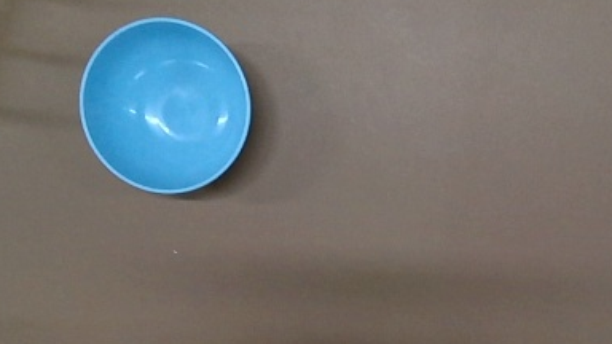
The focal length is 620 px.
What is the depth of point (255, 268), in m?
0.543
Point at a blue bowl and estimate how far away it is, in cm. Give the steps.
Position in the image: (163, 88)
Edges: (165, 18), (165, 193)
Apparent size = 193 - 18 = 175 px
Real size ~ 13.6 cm
Distance = focal length * real size / apparent size = 620 * 13.6 / 175 = 48.2 cm
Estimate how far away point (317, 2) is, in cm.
51.1
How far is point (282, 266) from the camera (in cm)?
54.2
